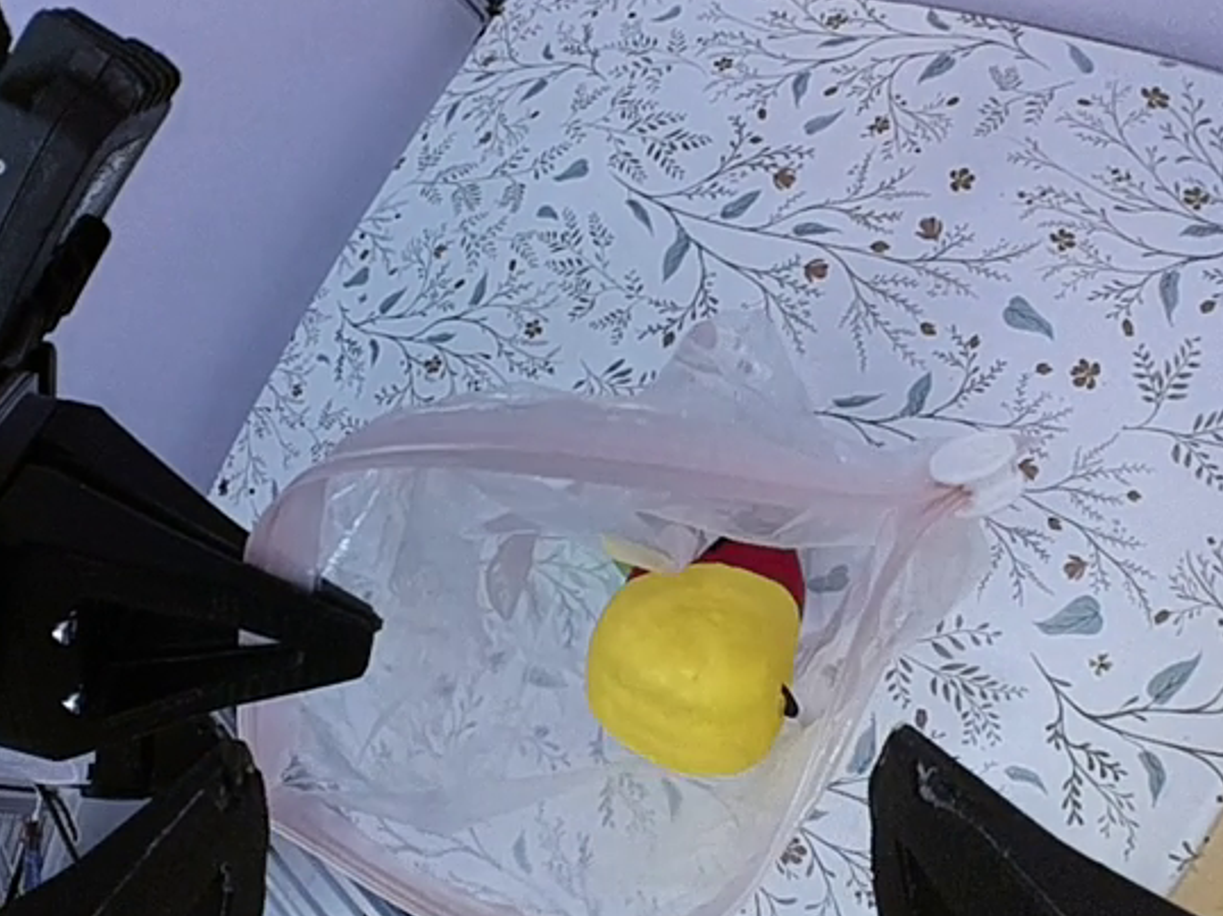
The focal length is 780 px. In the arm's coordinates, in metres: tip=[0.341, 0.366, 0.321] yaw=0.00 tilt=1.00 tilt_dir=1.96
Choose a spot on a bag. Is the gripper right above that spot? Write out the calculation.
Bag: pixel (458, 778)
Spot straight below the gripper: (891, 725)
Gap right in the picture ≈ -0.266 m
Gap up in the picture ≈ -0.020 m
Picture right, in the arm's axes = (cos(yaw), sin(yaw)) = (cos(0.00), sin(0.00)) = (1.000, 0.000)
Picture up, in the arm's axes = (-sin(yaw), cos(yaw)) = (0.000, 1.000)
Move = gap right × picture right + gap up × picture up = -0.266 × (1.000, 0.000) + (-0.020) × (0.000, 1.000) = (-0.266, -0.020) m
Goal = tip + move = (0.341, 0.366) + (-0.266, -0.020) = (0.075, 0.346) m
Distance to move = √((-0.266)² + (-0.020)²) = 0.267 m
Lined up (within 0.02 m)? 0.267 ≥ 0.02, so no
